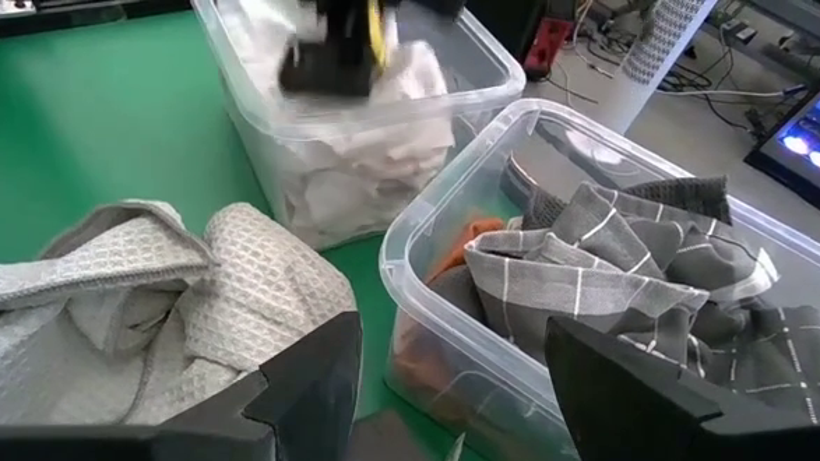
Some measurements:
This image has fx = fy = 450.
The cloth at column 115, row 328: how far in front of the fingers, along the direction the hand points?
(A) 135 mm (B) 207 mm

A

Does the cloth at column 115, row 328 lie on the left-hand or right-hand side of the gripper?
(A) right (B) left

B

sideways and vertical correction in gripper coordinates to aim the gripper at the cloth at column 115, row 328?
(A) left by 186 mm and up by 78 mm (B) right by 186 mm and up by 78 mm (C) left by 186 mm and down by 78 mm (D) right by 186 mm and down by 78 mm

C

